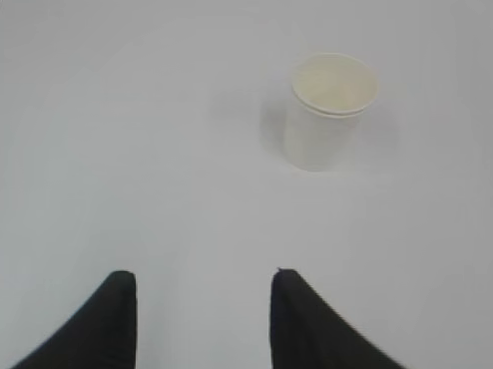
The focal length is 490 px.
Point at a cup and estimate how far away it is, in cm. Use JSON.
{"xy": [333, 85], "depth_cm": 44.8}
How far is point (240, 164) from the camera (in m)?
0.461
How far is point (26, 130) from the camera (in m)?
0.473
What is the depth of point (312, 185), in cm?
45.0
